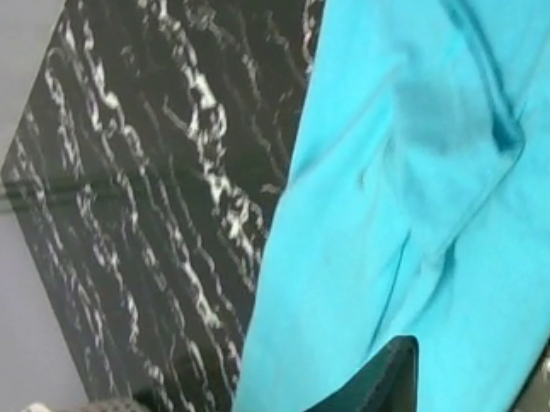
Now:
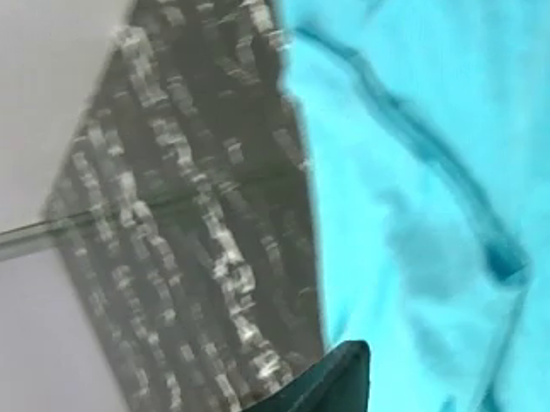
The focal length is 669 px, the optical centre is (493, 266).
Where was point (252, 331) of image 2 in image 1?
[222, 186]
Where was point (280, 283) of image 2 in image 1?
[254, 107]
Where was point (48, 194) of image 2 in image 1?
[12, 137]
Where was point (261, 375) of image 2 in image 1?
[230, 235]
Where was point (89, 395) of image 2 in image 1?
[36, 364]
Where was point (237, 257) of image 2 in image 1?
[210, 103]
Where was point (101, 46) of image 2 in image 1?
out of view
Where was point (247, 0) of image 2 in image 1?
out of view
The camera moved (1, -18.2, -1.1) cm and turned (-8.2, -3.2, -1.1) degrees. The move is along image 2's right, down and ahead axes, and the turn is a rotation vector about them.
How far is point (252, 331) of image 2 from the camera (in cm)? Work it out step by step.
Same point in image 1: (222, 186)
Lens distortion: small
With the camera's turn undone = (222, 186) rotated by (8.2, 3.2, 1.1) degrees = (260, 84)
Parallax in y = 84 − 331 = -247 px
Pixels from centre = 84 − 266 = -182 px
Depth = (focal length × move down − pixels from centre × move ahead) ÷ parallax = (669 × (-18.2) − (-182) × (-1.1)) ÷ (-247) = (-12175.8 − 200.2) ÷ (-247) = -12376 ÷ (-247) = 50.1 cm
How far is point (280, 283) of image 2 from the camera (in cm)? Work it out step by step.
Same point in image 1: (254, 107)
Lens distortion: small
With the camera's turn undone = (254, 107) rotated by (8.2, 3.2, 1.1) degrees = (290, 1)
Parallax in y = 1 − 283 = -282 px
Pixels from centre = 1 − 266 = -265 px
Depth = (focal length × move down − pixels from centre × move ahead) ÷ parallax = (669 × (-18.2) − (-265) × (-1.1)) ÷ (-282) = (-12175.8 − 291.5) ÷ (-282) = -12467.3 ÷ (-282) = 44.2 cm
